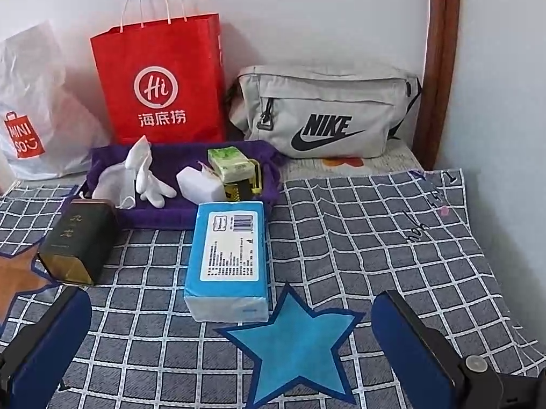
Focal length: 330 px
To be placed on the blue tissue pack @ (226, 275), does the blue star @ (295, 347) have to go down or up in the frame?
(1) up
(2) down
1
Is the blue tissue pack @ (226, 275) more than 5 cm in width?
(1) No
(2) Yes
2
